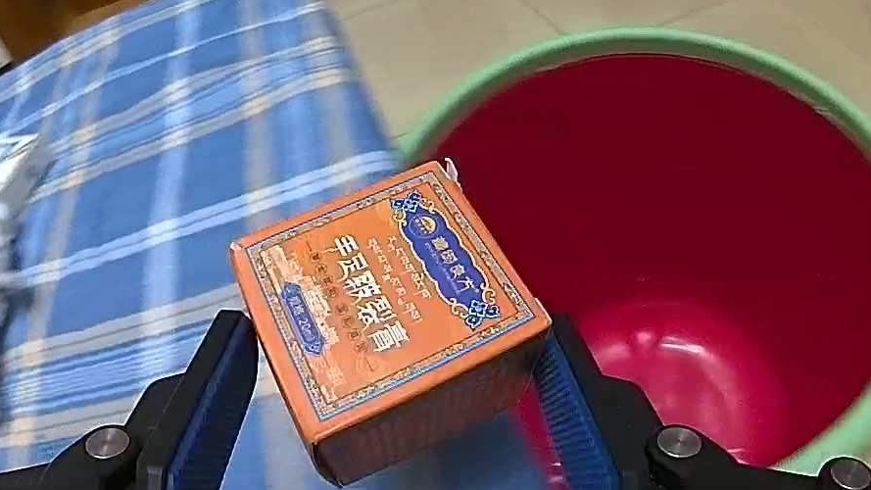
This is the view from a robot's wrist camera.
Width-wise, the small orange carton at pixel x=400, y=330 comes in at 45 millimeters.
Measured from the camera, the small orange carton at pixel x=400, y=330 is 99 millimeters away.
